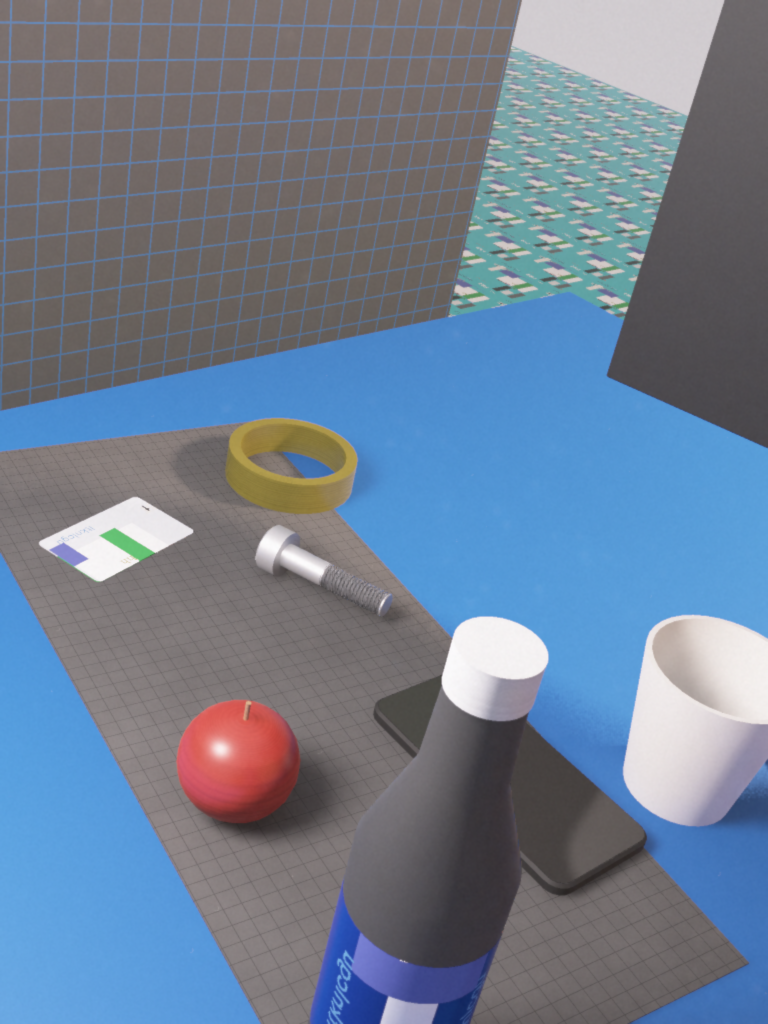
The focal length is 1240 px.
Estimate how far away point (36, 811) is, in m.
0.59
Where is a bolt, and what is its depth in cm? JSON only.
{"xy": [317, 571], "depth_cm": 76.7}
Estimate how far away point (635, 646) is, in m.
0.80
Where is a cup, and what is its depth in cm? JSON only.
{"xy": [692, 739], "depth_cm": 62.9}
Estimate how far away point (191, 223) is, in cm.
114.4
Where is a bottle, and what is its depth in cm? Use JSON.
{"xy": [438, 849], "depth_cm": 40.2}
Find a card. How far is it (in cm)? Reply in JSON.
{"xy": [116, 539], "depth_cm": 78.8}
